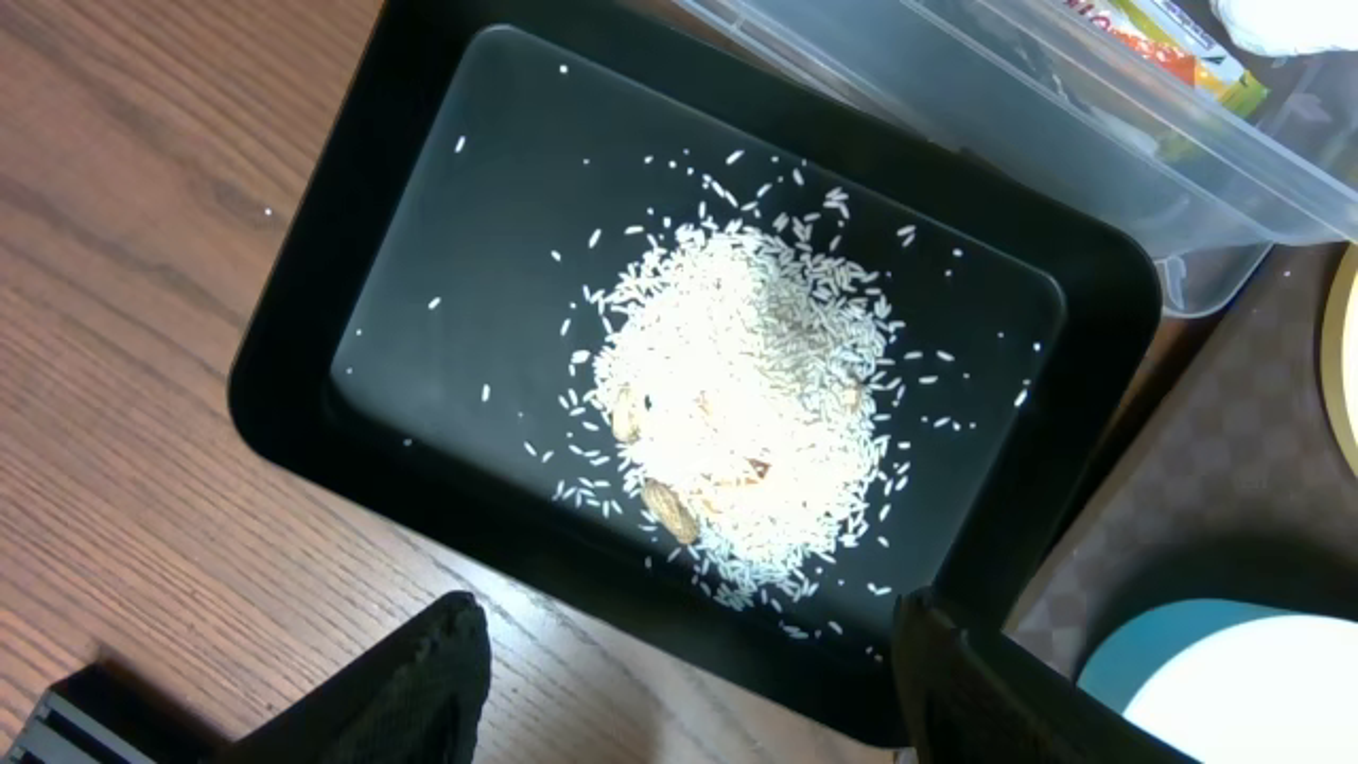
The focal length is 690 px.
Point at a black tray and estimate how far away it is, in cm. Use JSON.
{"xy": [563, 83], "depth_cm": 26.0}
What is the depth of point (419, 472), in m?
0.268
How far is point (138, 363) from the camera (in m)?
0.276
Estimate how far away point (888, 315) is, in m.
0.258
